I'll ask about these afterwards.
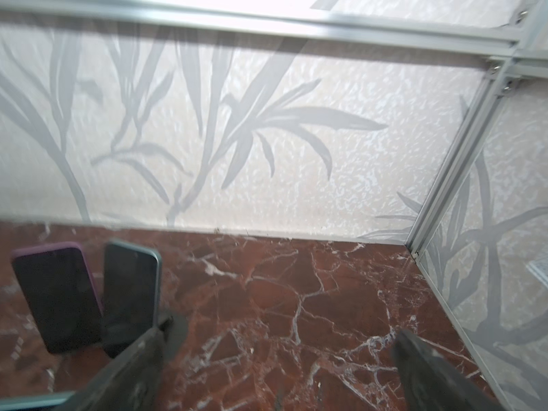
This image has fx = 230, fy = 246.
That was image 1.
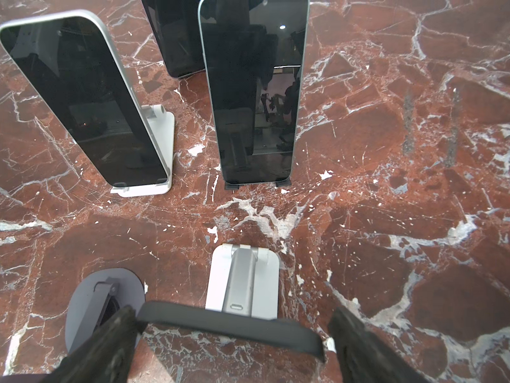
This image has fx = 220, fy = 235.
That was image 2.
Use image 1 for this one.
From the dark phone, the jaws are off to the right as seen in the photo.
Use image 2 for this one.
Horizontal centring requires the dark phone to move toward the right.
